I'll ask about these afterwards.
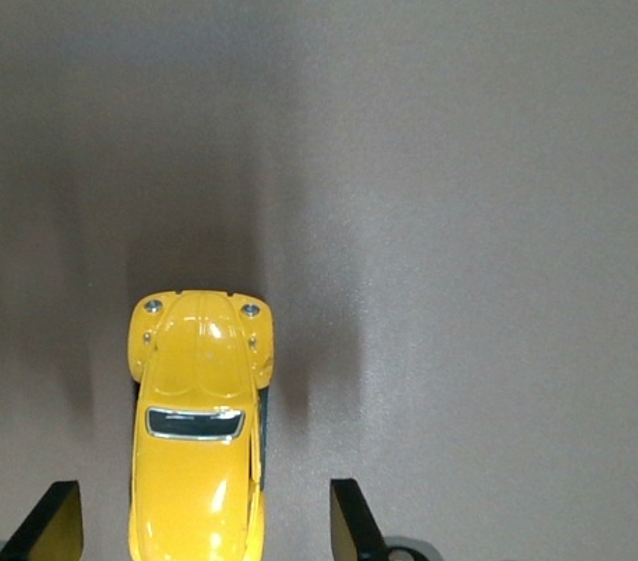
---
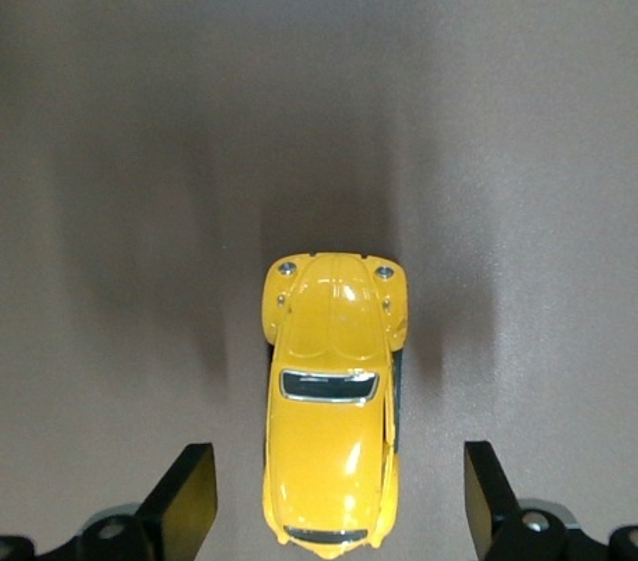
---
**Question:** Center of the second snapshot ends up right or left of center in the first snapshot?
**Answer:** left

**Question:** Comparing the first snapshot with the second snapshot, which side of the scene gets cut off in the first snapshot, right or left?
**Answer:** left

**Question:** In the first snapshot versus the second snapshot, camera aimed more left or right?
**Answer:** right

